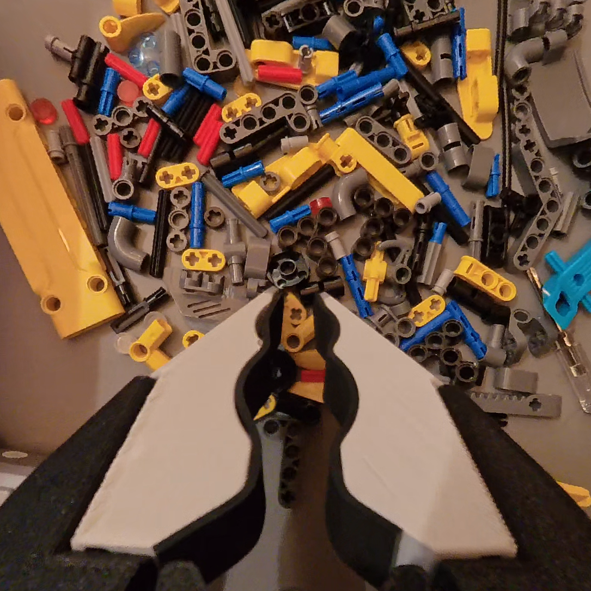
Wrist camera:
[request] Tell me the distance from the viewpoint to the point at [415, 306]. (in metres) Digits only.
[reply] 0.164
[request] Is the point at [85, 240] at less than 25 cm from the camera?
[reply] Yes
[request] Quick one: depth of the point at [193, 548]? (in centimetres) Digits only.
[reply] 6.2
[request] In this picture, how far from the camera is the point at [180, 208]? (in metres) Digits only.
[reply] 0.161
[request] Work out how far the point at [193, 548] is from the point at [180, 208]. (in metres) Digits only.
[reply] 0.123
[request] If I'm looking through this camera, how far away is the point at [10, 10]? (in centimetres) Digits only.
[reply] 17.1
